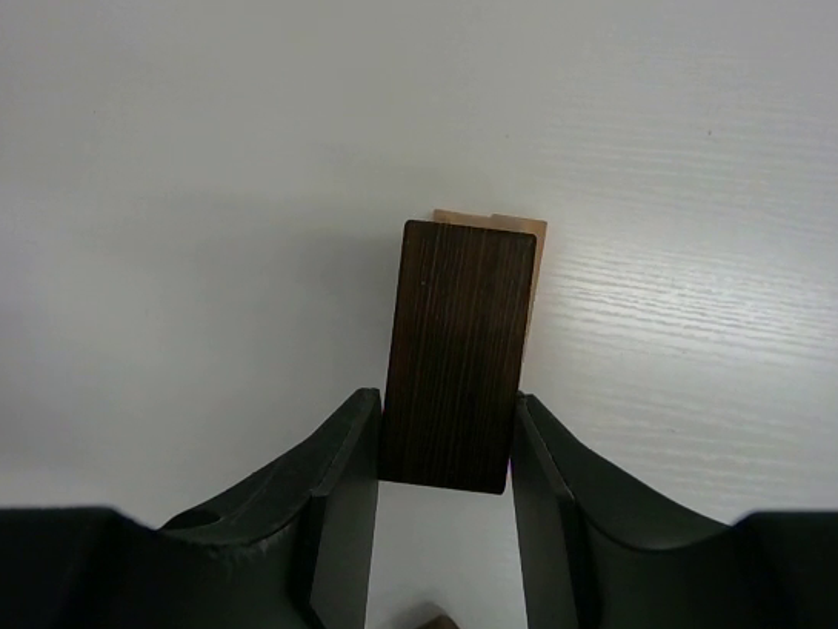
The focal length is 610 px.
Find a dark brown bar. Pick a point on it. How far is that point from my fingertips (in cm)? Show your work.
Where the fingertips would meet: pixel (441, 409), depth ≈ 14.9 cm
Dark brown bar: pixel (463, 286), depth ≈ 13.2 cm
Forward = object depth - fingertip depth = 13.2 - 14.9 = -1.7 cm
Right of the fingertips ≈ 0.5 cm
Down from the fingertips ≈ -2.9 cm
Total distance = √(forward² + right² + down²) = √((-1.7)² + 0.5² + (-2.9)²) = 3.4 cm
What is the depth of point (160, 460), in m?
0.301
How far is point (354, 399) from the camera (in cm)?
13.4
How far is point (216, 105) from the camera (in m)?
0.290
